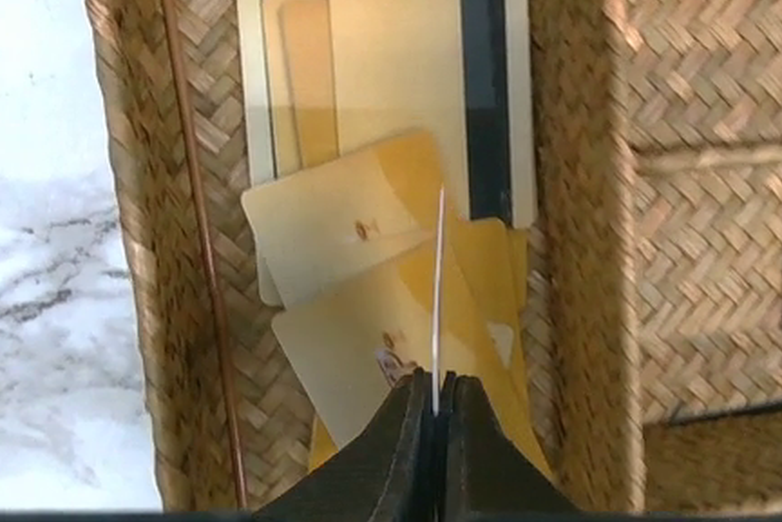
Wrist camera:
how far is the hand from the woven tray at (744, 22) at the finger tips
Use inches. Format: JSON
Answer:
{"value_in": 5.9}
